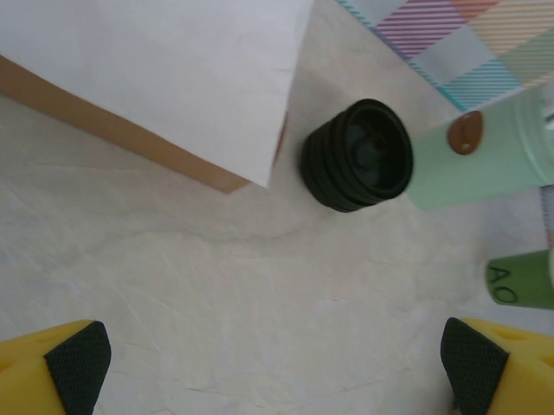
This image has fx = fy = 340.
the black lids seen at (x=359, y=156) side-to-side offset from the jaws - right: 3.1 in
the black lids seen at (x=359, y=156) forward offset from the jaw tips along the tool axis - 8.9 in
